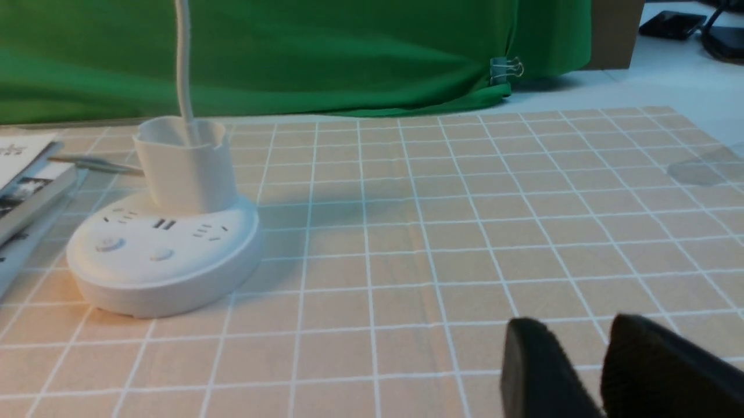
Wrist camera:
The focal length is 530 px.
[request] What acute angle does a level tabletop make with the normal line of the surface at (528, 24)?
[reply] 4 degrees
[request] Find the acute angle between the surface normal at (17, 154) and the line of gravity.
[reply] 1 degree
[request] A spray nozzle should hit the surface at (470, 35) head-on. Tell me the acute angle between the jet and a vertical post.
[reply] 89 degrees
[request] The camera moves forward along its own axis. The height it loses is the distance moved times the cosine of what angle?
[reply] 57 degrees
